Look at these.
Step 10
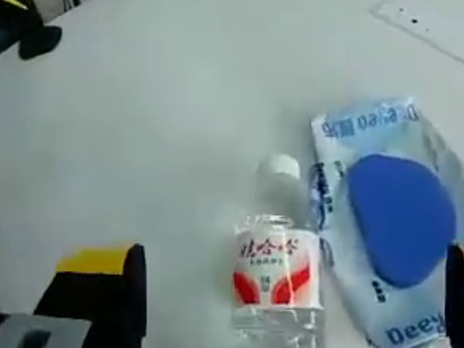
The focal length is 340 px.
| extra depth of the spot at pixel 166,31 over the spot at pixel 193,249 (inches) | 7.5 |
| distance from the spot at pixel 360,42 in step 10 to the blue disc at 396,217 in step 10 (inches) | 9.5 |
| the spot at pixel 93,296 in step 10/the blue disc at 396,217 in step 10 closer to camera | spot at pixel 93,296 in step 10 |
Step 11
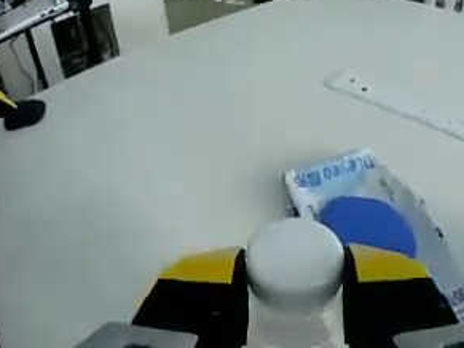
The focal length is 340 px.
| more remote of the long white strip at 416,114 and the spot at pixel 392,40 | spot at pixel 392,40 |
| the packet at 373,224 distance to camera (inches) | 11.7 |
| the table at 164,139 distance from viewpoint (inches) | 18.7 |
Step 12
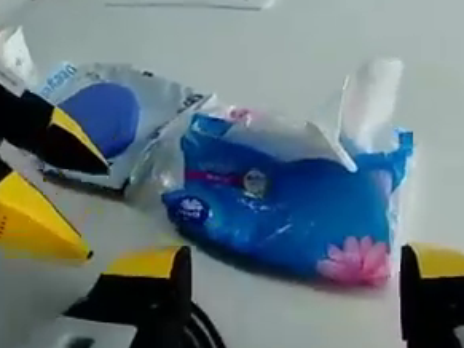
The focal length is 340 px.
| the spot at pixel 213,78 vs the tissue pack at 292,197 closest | tissue pack at 292,197 |
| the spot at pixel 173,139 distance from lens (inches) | 9.9 |
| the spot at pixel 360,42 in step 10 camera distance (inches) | 14.5 |
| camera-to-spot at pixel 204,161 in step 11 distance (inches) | 16.9 |
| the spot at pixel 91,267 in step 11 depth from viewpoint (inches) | 13.0 |
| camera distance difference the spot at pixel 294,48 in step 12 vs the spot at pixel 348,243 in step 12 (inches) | 6.2 |
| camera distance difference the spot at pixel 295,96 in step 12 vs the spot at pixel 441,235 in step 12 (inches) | 4.0 |
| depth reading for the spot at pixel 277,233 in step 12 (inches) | 6.8 |
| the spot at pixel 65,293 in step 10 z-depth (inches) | 3.3 |
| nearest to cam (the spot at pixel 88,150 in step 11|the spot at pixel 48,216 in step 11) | spot at pixel 48,216 in step 11 |
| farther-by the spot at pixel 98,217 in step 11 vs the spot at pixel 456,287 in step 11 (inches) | 5.8 |
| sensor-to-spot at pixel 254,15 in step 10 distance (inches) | 17.5 |
